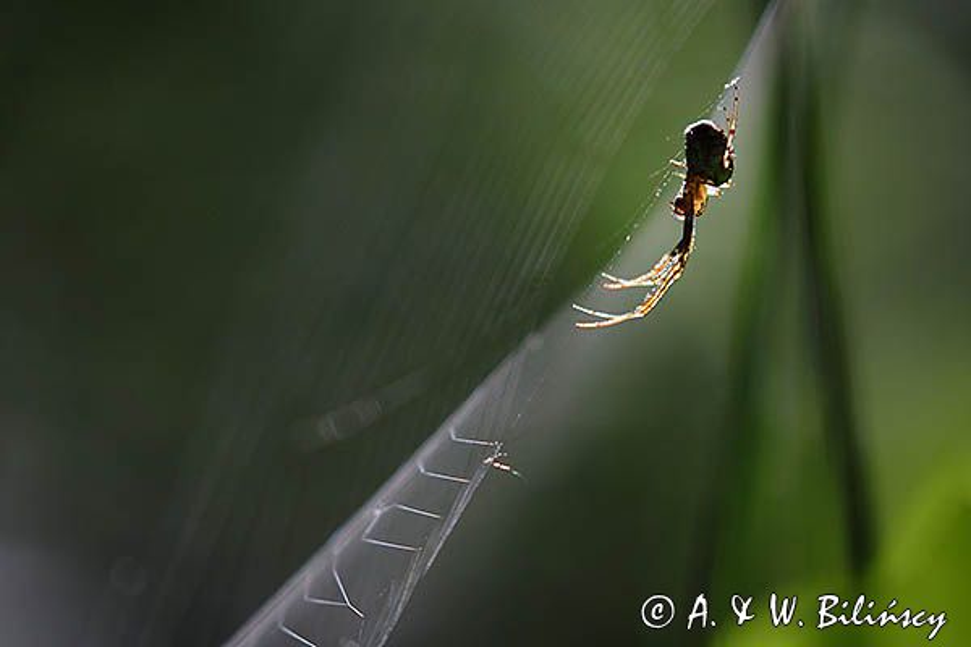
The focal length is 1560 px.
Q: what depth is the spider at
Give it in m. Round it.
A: about 0.11m
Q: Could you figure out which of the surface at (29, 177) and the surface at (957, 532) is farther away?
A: the surface at (29, 177)
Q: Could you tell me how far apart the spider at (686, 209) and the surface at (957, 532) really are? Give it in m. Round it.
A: about 0.03m
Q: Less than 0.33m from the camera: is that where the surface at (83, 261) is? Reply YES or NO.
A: YES
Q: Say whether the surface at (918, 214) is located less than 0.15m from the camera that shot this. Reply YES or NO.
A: YES
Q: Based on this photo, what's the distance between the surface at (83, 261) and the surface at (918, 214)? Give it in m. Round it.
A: about 0.07m
